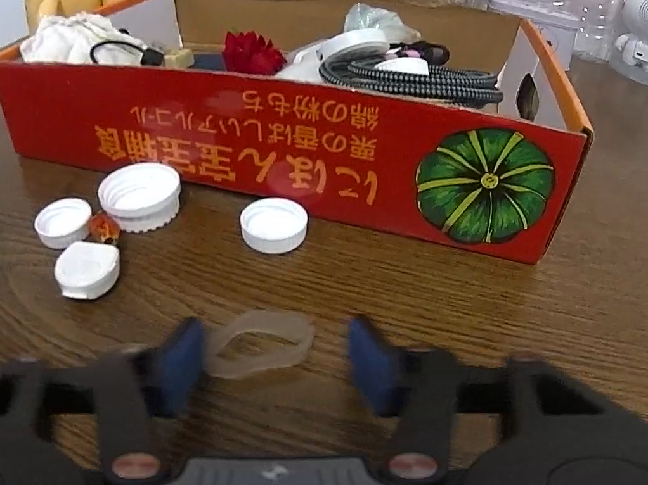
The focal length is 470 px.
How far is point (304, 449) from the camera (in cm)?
13.8
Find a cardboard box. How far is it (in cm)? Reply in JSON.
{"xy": [478, 180], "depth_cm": 18.5}
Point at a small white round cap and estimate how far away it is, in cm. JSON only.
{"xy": [274, 226], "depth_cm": 21.1}
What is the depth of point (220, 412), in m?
0.149
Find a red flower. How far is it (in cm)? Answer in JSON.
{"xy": [249, 52], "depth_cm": 28.6}
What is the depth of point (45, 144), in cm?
27.1
